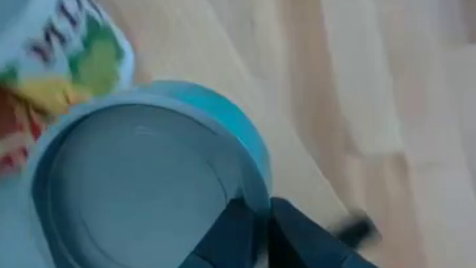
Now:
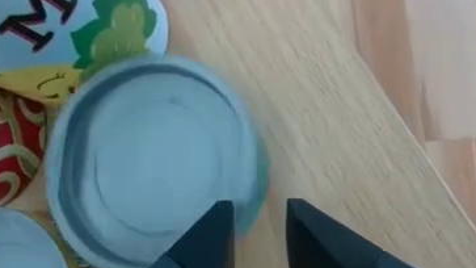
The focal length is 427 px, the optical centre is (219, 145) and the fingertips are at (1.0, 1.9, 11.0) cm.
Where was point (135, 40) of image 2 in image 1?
[110, 68]
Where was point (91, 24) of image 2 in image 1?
[79, 53]
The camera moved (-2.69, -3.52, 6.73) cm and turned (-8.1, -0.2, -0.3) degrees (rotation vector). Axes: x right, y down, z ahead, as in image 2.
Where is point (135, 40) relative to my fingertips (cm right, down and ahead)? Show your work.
Same point in image 1: (110, 68)
Lens distortion: small
Without the rotation = (110, 68) rotated by (8.1, 0.2, 0.3) degrees = (108, 3)
Disparity in y = 3 - 40 = -37 px
Pixels from centre = 3 - 145 = -142 px
Depth = (focal length × move down - pixels from centre × move ahead) / disparity = (427 × (-3.52) - (-142) × 6.73) / (-37) = (-1503.04 - (-955.66)) / (-37) = -547.38 / (-37) = 14.8 cm
Right of the camera = (x - centre x) × depth / focal length = (135 - 219) × 14.8 / 427 = -2.9 cm
Down from the camera = (y - centre y) × depth / focal length = (40 - 145) × 14.8 / 427 = -3.6 cm
Offset = (right, down, depth) - fingertips = (-2.9, -3.6, 14.8) - (1.0, 1.9, 11.0) = (-3.9, -5.5, 3.8) cm
Is that point where the fingertips would close? no
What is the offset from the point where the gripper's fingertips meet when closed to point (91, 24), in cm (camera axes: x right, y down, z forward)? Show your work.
Same point in image 1: (79, 53)
Lens distortion: small
Without the rotation = (79, 53) rotated by (8.1, 0.2, 0.3) degrees = (75, -13)
Disparity in y = -13 - 24 = -37 px
Pixels from centre = -13 - 145 = -158 px
Depth = (focal length × move down - pixels from centre × move ahead) / disparity = (427 × (-3.52) - (-158) × 6.73) / (-37) = (-1503.04 - (-1063.34)) / (-37) = -439.7 / (-37) = 11.9 cm
Right of the camera = (x - centre x) × depth / focal length = (91 - 219) × 11.9 / 427 = -3.6 cm
Down from the camera = (y - centre y) × depth / focal length = (24 - 145) × 11.9 / 427 = -3.4 cm
Offset = (right, down, depth) - fingertips = (-3.6, -3.4, 11.9) - (1.0, 1.9, 11.0) = (-4.6, -5.3, 0.9) cm
Is that point where the fingertips would close? no
